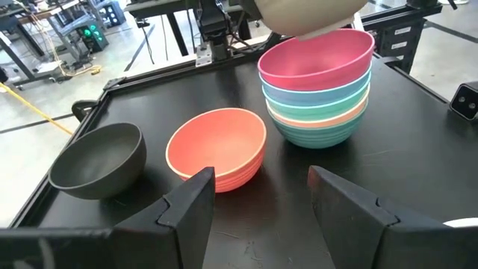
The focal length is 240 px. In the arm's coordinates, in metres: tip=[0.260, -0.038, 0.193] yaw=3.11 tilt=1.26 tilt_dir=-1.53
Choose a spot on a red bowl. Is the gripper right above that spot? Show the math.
Red bowl: at (217, 148)
Spot straight below the gripper: below the picture
Error right in the picture ~ -0.089 m
Error up in the picture ~ 0.240 m
Picture right, in the arm's axes = (cos(yaw), sin(yaw)) = (cos(3.11), sin(3.11)) = (-1.000, 0.032)
Picture up, in the arm's axes = (-sin(yaw), cos(yaw)) = (-0.032, -1.000)
Move = error right * picture right + error up * picture up = -0.089 * (-1.000, 0.032) + 0.240 * (-0.032, -1.000) = (0.081, -0.243) m
Target = tip + move = (0.260, -0.038) + (0.081, -0.243) = (0.341, -0.281) m
Distance to move = sqrt(0.081**2 + (-0.243)**2) = 0.256 m
Lined up (within 0.02 m)? 0.256 >= 0.02, so no
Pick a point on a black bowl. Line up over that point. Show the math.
Black bowl: at (101, 158)
Spot straight below the gripper: below the picture
Error right in the picture ~ -0.308 m
Error up in the picture ~ 0.248 m
Picture right, in the arm's axes = (cos(yaw), sin(yaw)) = (cos(3.11), sin(3.11)) = (-1.000, 0.032)
Picture up, in the arm's axes = (-sin(yaw), cos(yaw)) = (-0.032, -1.000)
Move = error right * picture right + error up * picture up = -0.308 * (-1.000, 0.032) + 0.248 * (-0.032, -1.000) = (0.300, -0.258) m
Target = tip + move = (0.260, -0.038) + (0.300, -0.258) = (0.560, -0.296) m
Distance to move = sqrt(0.300**2 + (-0.258)**2) = 0.396 m
Lined up before the move (within 0.02 m)? 0.396 >= 0.02, so no
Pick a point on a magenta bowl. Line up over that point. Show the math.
Magenta bowl: at (314, 55)
Spot straight below the gripper: below the picture
Error right in the picture ~ 0.094 m
Error up in the picture ~ 0.314 m
Picture right, in the arm's axes = (cos(yaw), sin(yaw)) = (cos(3.11), sin(3.11)) = (-1.000, 0.032)
Picture up, in the arm's axes = (-sin(yaw), cos(yaw)) = (-0.032, -1.000)
Move = error right * picture right + error up * picture up = 0.094 * (-1.000, 0.032) + 0.314 * (-0.032, -1.000) = (-0.104, -0.311) m
Target = tip + move = (0.260, -0.038) + (-0.104, -0.311) = (0.156, -0.349) m
Distance to move = sqrt((-0.104)**2 + (-0.311)**2) = 0.328 m
Lined up before the move (within 0.02 m)? 0.328 >= 0.02, so no
